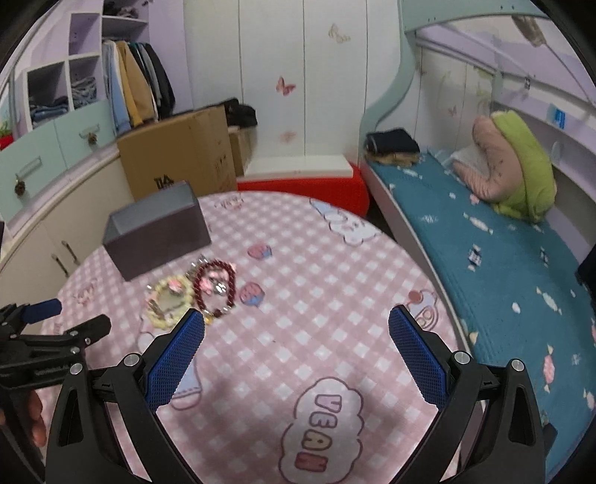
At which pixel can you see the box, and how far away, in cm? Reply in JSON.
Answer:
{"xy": [156, 231], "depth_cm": 25.2}

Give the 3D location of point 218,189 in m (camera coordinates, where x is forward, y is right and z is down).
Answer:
(0.951, -0.328, -0.256)

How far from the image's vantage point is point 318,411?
0.479 ft

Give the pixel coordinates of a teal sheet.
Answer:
[502, 260]

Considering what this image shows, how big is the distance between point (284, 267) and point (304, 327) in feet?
0.270

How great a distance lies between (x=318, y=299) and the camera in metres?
0.231

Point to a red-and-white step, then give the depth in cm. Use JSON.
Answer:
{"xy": [306, 185], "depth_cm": 128.6}

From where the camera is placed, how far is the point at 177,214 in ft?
0.847

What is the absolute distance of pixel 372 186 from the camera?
4.211 ft

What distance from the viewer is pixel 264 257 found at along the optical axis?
0.931 ft

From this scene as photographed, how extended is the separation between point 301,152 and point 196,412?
159.2 cm

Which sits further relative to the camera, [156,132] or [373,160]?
[373,160]

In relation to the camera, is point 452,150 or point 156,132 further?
point 452,150

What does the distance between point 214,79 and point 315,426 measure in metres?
1.673

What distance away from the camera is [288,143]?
57.81 inches

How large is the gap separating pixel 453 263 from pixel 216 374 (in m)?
0.747

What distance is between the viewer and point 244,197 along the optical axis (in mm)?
404

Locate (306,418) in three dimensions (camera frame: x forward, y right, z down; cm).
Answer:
(14.2, 1.0, 13.1)

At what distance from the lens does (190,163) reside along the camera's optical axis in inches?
32.08

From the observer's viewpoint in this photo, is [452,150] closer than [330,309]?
No
